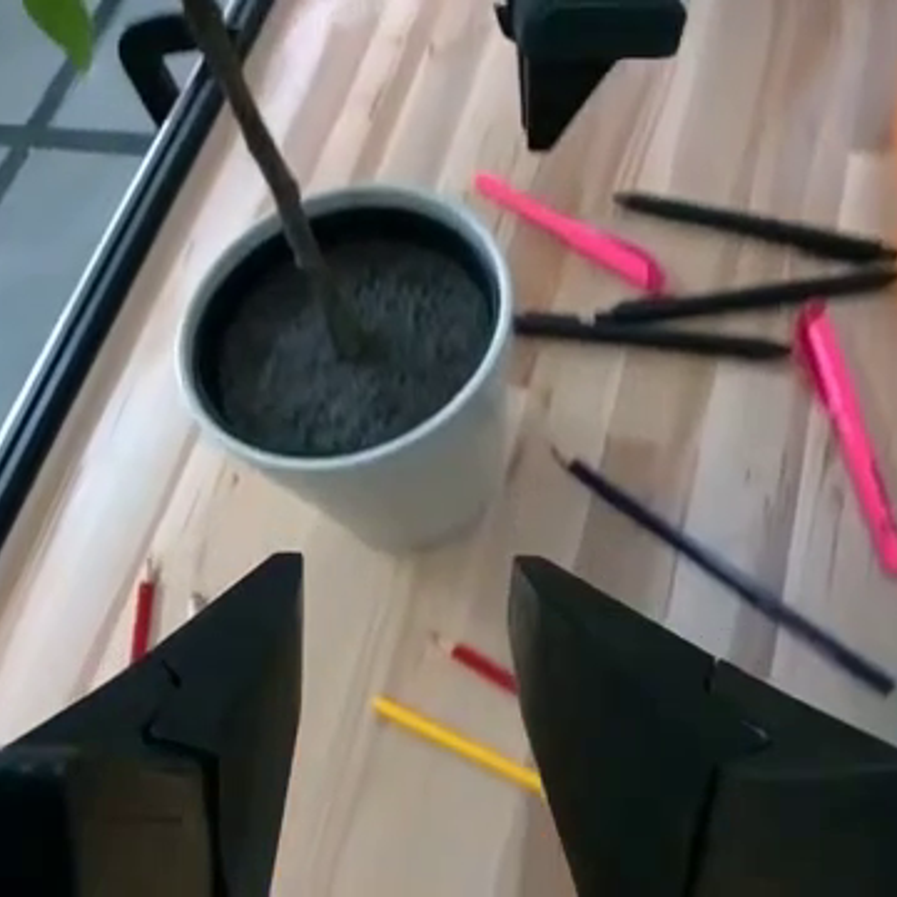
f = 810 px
I'm trying to aim at the thin black stick near (771, 606) — tell me the sideways and up/down shift. In cm, please.
Answer:
17.3 centimeters right, 12.6 centimeters down.
what's the in-plane offset to the pink pen near (621, 257) from the tool tip's line
In cm, please.
Answer:
13.8 centimeters right, 0.7 centimeters up.
What is the separation between the fingertips and the white pot near (404, 489)? In cm, please.
Answer:
About 20.6 centimeters.
fingertips to the pink pen near (621, 257), forward component along the approach axis only? In cm, please.
Answer:
About 35.4 centimeters.
What is the distance between the camera and the thin black stick near (771, 606)? In cm, please.
Answer:
About 34.9 centimeters.
